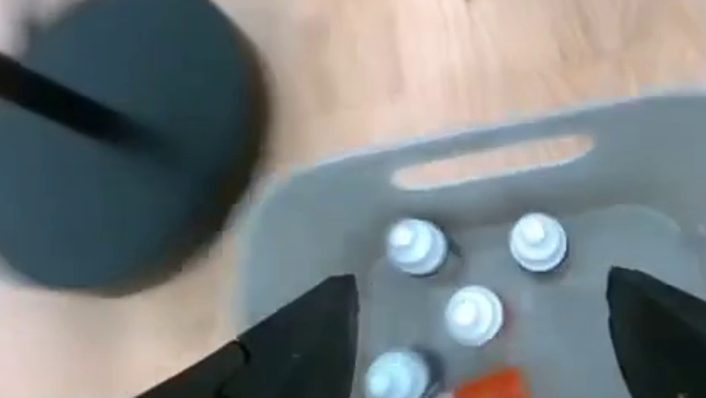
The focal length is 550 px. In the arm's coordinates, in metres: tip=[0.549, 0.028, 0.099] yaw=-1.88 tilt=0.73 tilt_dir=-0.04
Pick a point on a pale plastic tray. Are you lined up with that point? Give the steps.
Pale plastic tray: pixel (673, 199)
Spot straight below the gripper: (519, 329)
Gap right in the picture ≈ 0.055 m
Gap up in the picture ≈ 0.039 m
Picture right, in the arm's axes = (cos(yaw), sin(yaw)) = (cos(-1.88), sin(-1.88)) = (-0.304, -0.953)
Picture up, in the arm's axes = (-sin(yaw), cos(yaw)) = (0.953, -0.304)
Move = gap right * picture right + gap up * picture up = 0.055 * (-0.304, -0.953) + 0.039 * (0.953, -0.304) = (0.020, -0.064) m
Goal = tip + move = (0.549, 0.028) + (0.020, -0.064) = (0.569, -0.036) m
Distance to move = sqrt(0.020^2 + (-0.064)^2) = 0.067 m
Lined up (within 0.02 m)? 0.067 >= 0.02, so no
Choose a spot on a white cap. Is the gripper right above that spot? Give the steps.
White cap: pixel (538, 236)
Spot straight below the gripper: (519, 329)
Gap right in the picture ≈ 0.010 m
Gap up in the picture ≈ 0.024 m
Picture right, in the arm's axes = (cos(yaw), sin(yaw)) = (cos(-1.88), sin(-1.88)) = (-0.304, -0.953)
Picture up, in the arm's axes = (-sin(yaw), cos(yaw)) = (0.953, -0.304)
Move = gap right * picture right + gap up * picture up = 0.010 * (-0.304, -0.953) + 0.024 * (0.953, -0.304) = (0.020, -0.017) m
Goal = tip + move = (0.549, 0.028) + (0.020, -0.017) = (0.569, 0.011) m
Distance to move = sqrt(0.020^2 + (-0.017)^2) = 0.026 m
Lined up (within 0.02 m)? 0.026 >= 0.02, so no
